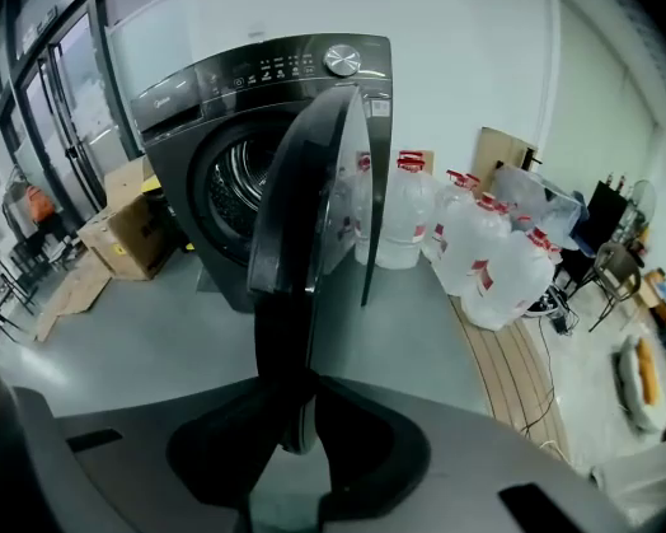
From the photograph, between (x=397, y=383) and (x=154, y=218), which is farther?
(x=154, y=218)

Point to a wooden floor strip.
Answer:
(525, 373)

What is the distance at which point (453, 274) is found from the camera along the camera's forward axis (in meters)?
0.89

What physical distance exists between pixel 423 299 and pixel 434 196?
458 millimetres

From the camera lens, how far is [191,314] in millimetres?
746

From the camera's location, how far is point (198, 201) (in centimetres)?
43.1

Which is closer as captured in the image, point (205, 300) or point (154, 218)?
point (205, 300)

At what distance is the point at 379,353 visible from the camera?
0.66 m

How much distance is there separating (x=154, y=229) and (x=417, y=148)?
174.3cm

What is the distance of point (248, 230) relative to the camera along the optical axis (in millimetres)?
567

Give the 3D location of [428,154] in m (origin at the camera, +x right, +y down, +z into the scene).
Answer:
(0.610, -0.697, 1.084)

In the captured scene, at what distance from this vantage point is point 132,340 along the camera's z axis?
0.61 metres

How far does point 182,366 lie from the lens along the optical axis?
1.858ft

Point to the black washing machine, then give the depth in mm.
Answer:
(244, 131), 334 mm

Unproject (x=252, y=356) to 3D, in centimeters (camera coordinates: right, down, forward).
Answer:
(-29.8, 34.0, 63.3)

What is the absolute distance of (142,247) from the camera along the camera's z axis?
2.754ft

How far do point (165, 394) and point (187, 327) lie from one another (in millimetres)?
313

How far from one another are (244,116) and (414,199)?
666 millimetres

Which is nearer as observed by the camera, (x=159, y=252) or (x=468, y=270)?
(x=468, y=270)
